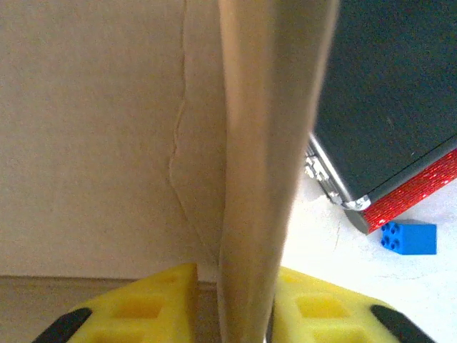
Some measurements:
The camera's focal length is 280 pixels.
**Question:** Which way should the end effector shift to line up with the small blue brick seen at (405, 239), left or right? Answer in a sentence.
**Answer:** To bring the tool in line with the small blue brick seen at (405, 239), nudge it right.

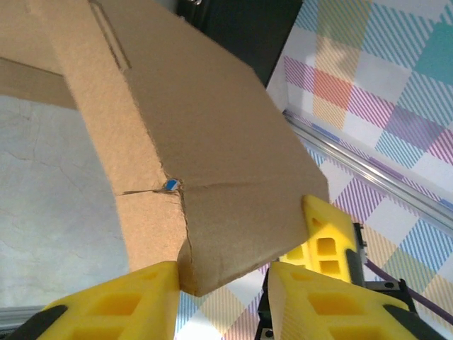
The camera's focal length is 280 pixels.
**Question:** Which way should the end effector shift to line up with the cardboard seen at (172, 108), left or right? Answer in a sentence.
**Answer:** To bring the tool in line with the cardboard seen at (172, 108), nudge it left.

